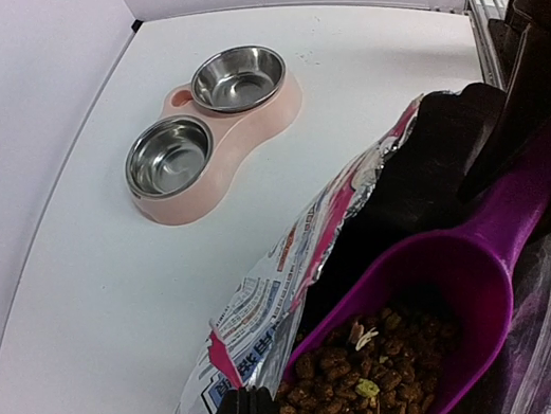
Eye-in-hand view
Prompt: Work out how far the spot at (382, 57) is from the camera's viewpoint. Answer in centimeters.
Response: 53.6 cm

Prompt: In three-dimensional space, how far apart are the spot at (166, 77) and the spot at (387, 57)? Answer in centimeters.
Response: 39.4 cm

Prompt: How far are the spot at (68, 396) and the spot at (389, 16) from each other? Answer in centimeters.
Response: 81.5 cm

Prompt: i need the depth for the spot at (225, 234)
Answer in centimeters.
Response: 46.0 cm

